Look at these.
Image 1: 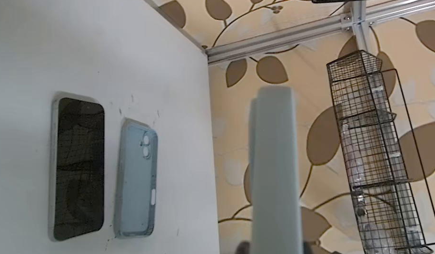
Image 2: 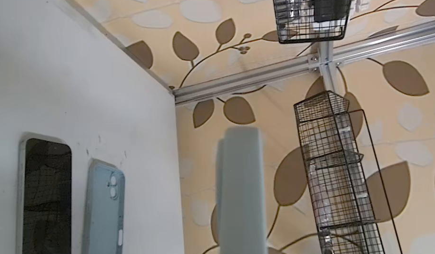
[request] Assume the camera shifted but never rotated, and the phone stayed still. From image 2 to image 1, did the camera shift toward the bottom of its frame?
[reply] Yes.
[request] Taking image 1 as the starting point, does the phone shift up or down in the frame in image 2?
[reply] Down.
